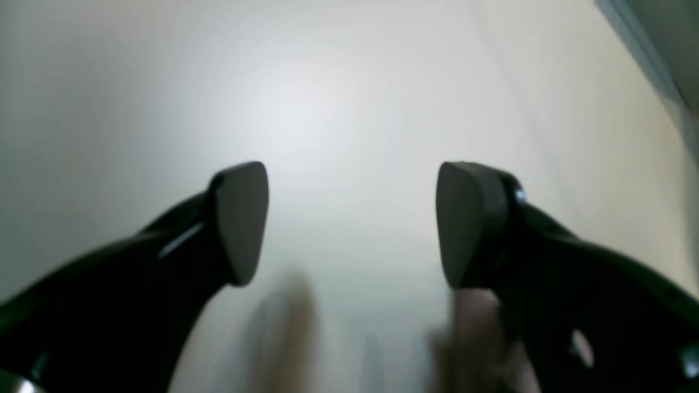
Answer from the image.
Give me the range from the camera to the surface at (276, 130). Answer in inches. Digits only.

7.9

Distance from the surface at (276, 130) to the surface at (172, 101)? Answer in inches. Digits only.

2.4

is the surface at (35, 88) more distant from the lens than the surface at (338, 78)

No

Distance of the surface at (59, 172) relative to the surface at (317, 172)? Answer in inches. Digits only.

5.4

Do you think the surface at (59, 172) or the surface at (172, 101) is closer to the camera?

surface at (59, 172)

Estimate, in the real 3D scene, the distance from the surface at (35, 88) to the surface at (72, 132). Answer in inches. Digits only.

1.2

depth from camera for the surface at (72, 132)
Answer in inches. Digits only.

6.1

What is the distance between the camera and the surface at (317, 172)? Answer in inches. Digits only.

8.1

